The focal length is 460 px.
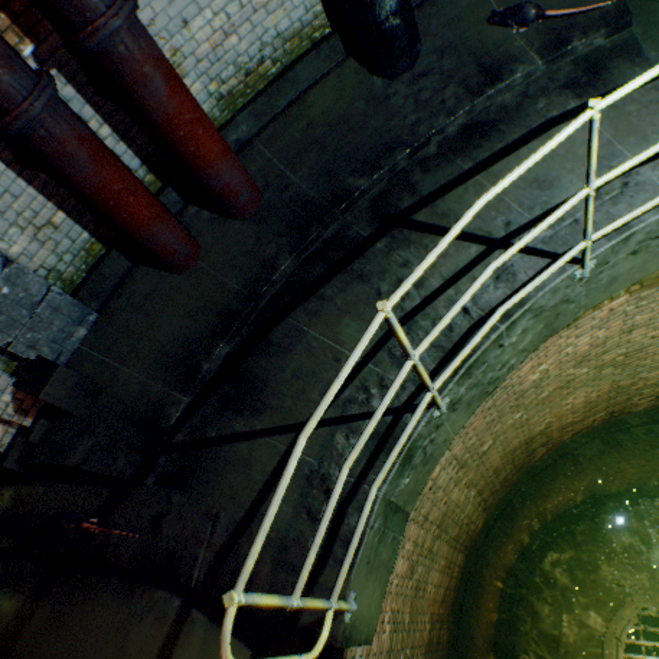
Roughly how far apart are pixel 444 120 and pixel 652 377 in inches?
177

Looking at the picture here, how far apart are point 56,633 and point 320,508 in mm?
2659

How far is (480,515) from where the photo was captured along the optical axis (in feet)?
22.3

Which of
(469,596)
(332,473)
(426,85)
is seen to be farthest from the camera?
(469,596)

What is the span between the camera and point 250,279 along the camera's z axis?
4477mm

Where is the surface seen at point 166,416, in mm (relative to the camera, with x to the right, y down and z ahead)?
(-1419, 774, 4022)

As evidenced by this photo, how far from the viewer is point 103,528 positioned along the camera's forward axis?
11.9 feet

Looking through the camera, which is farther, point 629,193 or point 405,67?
point 405,67

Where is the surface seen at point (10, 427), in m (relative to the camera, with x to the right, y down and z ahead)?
(-2.97, 0.94, 4.32)

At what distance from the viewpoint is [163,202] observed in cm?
483

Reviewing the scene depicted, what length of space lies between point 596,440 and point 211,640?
7.19m

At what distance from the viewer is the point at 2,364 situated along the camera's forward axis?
13.7 feet

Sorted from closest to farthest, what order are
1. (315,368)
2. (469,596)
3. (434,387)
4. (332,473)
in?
(434,387) < (332,473) < (315,368) < (469,596)

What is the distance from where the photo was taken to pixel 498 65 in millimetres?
4540

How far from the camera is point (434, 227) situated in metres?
4.00

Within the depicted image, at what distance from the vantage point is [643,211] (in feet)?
9.85

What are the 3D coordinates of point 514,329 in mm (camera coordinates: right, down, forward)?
(1352, 14, 3346)

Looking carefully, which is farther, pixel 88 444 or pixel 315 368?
pixel 88 444

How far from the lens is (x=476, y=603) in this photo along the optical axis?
8082 millimetres

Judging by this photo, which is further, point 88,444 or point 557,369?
point 557,369

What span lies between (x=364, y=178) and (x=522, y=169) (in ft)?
7.84

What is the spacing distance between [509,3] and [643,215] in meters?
2.81

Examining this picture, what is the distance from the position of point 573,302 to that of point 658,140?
131 centimetres
